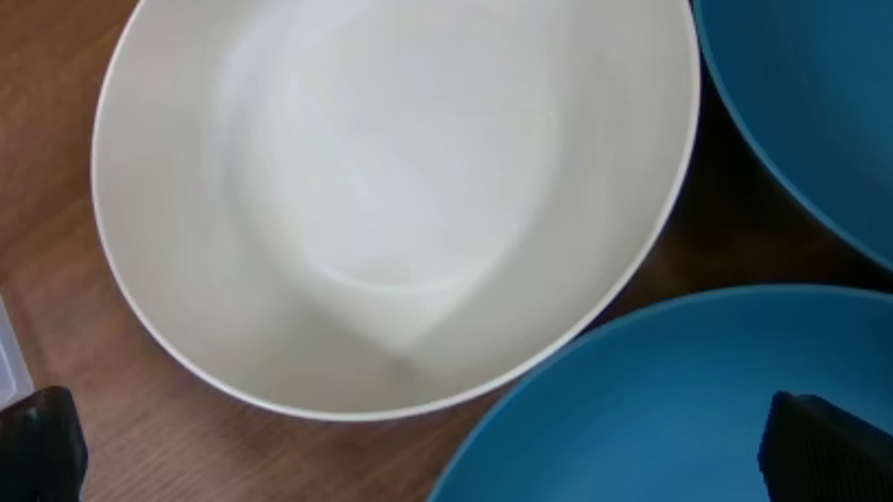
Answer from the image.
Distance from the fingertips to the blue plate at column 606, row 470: 0.133 meters.
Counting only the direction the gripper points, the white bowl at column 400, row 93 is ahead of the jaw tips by 0.191 meters.
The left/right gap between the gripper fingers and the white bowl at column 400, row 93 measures 0.017 meters to the left.
